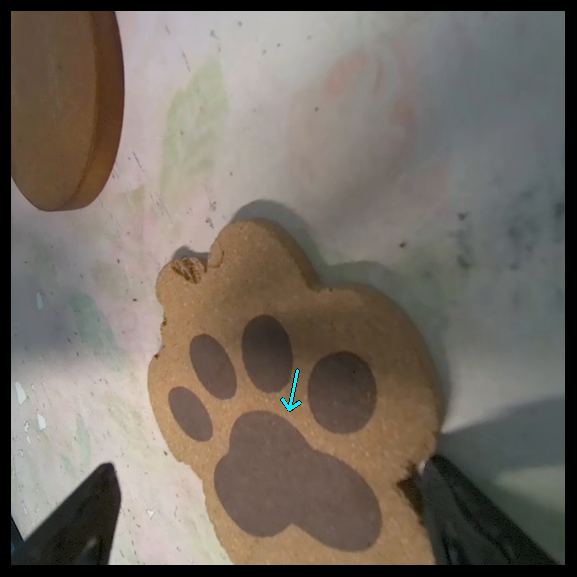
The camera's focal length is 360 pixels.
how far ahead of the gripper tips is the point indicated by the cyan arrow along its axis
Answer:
About 0.8 inches.
